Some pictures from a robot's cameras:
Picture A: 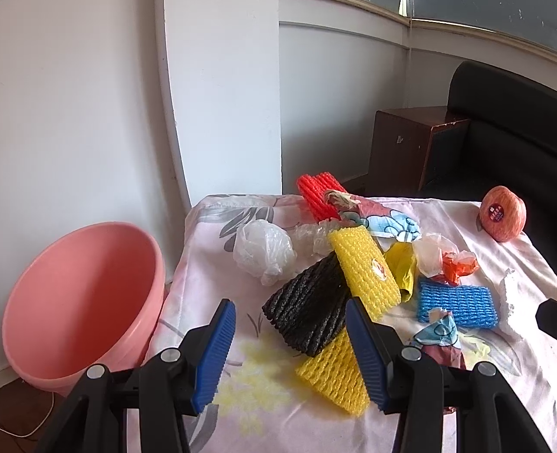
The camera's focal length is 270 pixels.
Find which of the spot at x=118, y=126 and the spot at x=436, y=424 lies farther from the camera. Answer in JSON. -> {"result": "spot at x=118, y=126"}
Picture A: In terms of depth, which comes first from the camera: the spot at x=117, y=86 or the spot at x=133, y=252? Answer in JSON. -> {"result": "spot at x=133, y=252"}
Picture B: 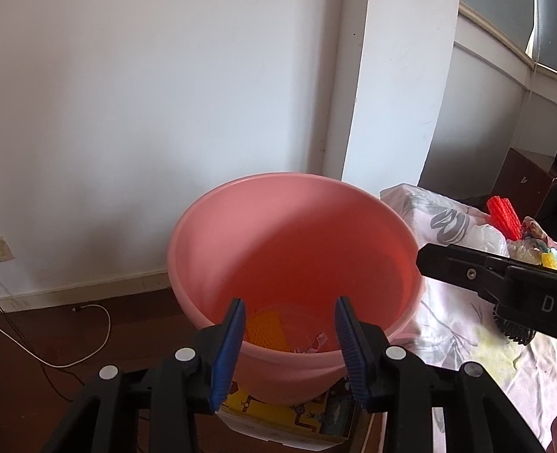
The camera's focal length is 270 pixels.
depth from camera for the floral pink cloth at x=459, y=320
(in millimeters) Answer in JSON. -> {"result_mm": 198}
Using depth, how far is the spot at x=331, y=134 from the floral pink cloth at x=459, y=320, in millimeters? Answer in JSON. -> {"result_mm": 532}
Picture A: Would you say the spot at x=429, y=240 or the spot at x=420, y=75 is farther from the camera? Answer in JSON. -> {"result": "spot at x=420, y=75"}
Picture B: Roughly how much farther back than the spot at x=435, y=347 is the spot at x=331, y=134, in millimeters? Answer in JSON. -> {"result_mm": 450}
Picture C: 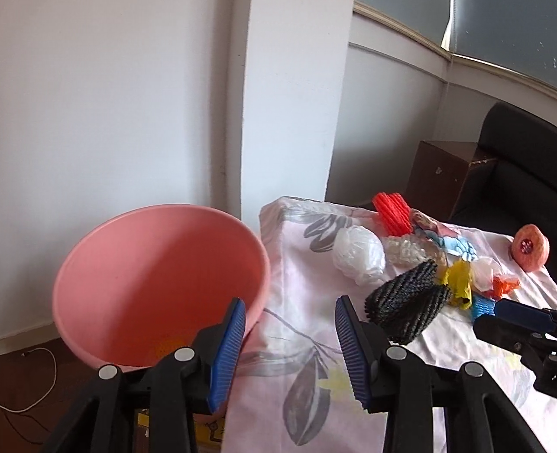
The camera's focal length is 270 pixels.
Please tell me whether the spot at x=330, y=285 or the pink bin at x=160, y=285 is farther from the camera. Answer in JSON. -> {"result": "pink bin at x=160, y=285"}
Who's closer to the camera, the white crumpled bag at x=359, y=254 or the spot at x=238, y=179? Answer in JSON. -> {"result": "white crumpled bag at x=359, y=254"}
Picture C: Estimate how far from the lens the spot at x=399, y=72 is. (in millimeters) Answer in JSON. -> {"result_mm": 969}
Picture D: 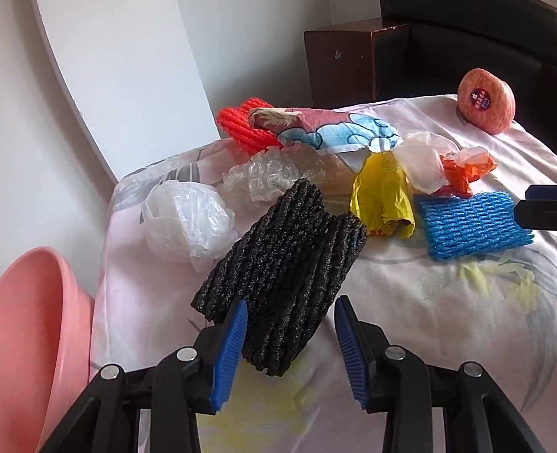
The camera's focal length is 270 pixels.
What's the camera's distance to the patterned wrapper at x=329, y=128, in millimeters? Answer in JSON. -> {"result_mm": 161}
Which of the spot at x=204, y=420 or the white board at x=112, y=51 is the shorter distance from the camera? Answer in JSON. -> {"result": "spot at x=204, y=420"}
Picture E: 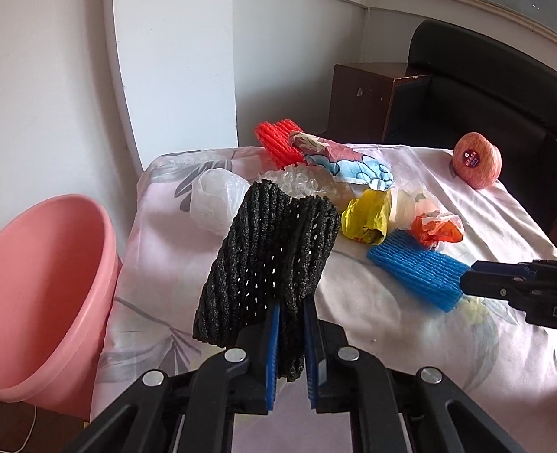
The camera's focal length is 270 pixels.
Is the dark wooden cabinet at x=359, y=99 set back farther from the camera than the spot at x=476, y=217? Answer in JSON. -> {"result": true}
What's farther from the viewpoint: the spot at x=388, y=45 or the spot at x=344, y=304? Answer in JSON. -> {"result": "spot at x=388, y=45"}
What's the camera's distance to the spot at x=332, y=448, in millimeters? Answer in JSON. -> {"result_mm": 112}
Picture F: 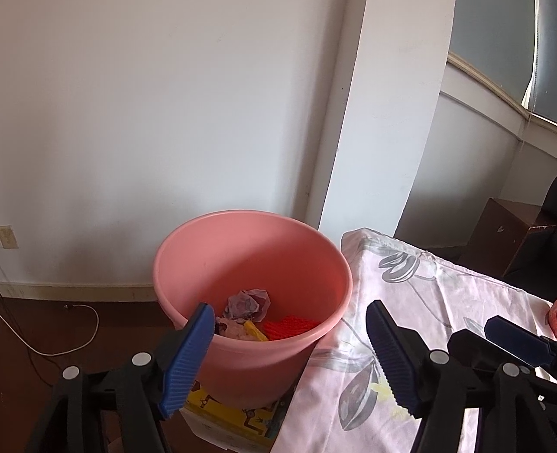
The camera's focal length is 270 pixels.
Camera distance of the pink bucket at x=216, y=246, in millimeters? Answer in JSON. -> {"result_mm": 383}
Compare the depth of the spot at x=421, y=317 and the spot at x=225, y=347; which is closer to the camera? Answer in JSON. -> {"result": "spot at x=225, y=347"}
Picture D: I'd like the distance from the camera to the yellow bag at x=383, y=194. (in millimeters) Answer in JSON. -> {"result_mm": 171}
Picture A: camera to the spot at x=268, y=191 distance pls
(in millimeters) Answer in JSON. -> {"result_mm": 751}
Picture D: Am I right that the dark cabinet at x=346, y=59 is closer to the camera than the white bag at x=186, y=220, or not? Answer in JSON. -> {"result": false}
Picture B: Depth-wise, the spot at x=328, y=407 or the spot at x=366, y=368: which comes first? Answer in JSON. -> {"result": "spot at x=366, y=368"}
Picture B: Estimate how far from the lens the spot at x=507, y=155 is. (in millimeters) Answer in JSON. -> {"result_mm": 564}
